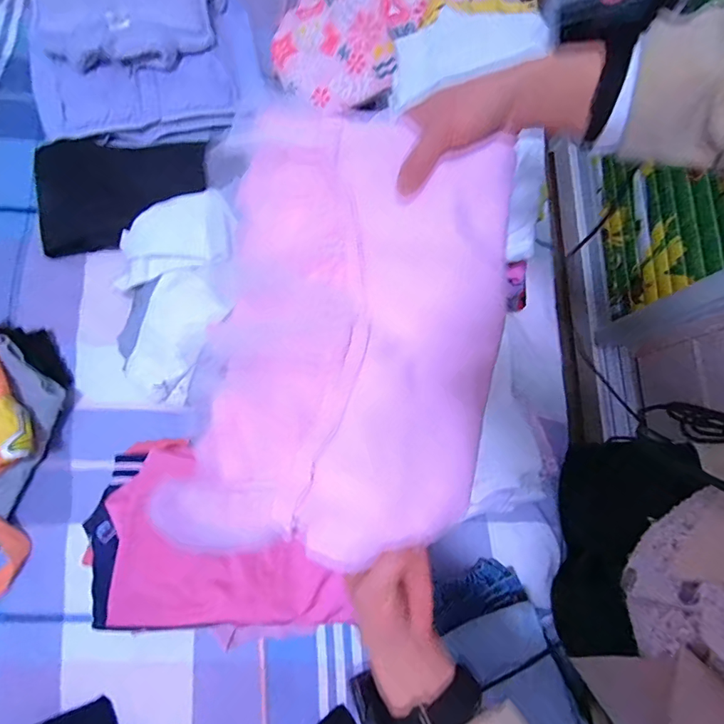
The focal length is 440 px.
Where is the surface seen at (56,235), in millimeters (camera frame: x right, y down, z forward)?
(-482, -200, 697)

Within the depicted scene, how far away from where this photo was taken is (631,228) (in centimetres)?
109.3

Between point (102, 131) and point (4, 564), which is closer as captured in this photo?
point (4, 564)

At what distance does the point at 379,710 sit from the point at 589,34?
1.569ft

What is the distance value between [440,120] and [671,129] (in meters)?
0.149

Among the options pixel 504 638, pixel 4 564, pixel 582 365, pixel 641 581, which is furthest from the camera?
pixel 582 365

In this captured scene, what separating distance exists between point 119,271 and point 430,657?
656 millimetres

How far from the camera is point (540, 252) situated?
0.784 m

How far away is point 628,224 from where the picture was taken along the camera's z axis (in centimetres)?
110.2

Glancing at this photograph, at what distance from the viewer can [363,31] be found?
72.0 centimetres

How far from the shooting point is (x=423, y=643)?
0.307 meters

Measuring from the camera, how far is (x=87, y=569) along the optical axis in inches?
23.34

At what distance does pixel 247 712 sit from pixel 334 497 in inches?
25.13

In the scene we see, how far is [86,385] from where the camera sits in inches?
26.82

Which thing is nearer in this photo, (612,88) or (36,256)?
(612,88)

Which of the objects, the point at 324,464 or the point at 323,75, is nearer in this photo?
the point at 324,464

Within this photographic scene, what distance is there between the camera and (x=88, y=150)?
2.389ft

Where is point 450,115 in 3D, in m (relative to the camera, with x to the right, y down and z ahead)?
(0.061, -0.171, 0.306)

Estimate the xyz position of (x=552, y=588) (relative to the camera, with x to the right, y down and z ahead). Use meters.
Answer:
(0.283, 0.336, 0.656)

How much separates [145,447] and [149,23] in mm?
679

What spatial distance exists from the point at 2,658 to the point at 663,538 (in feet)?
2.695

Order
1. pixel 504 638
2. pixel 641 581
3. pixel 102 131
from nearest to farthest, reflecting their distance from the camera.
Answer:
pixel 641 581, pixel 504 638, pixel 102 131

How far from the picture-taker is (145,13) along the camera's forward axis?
722 mm
